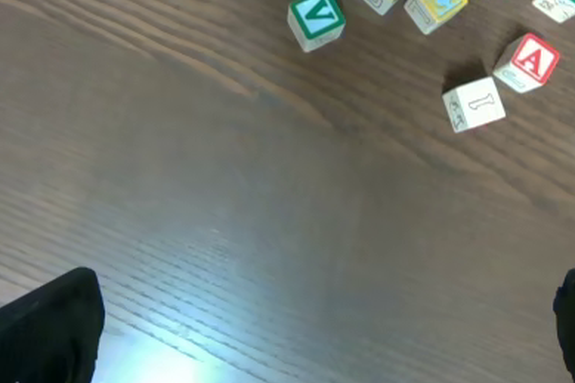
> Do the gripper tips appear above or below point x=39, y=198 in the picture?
Below.
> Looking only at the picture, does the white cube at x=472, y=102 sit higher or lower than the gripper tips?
Higher.
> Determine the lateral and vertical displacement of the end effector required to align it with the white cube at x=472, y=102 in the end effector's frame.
102 millimetres right, 59 millimetres down.
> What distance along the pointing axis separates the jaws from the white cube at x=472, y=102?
Approximately 238 millimetres.
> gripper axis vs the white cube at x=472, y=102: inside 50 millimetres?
no
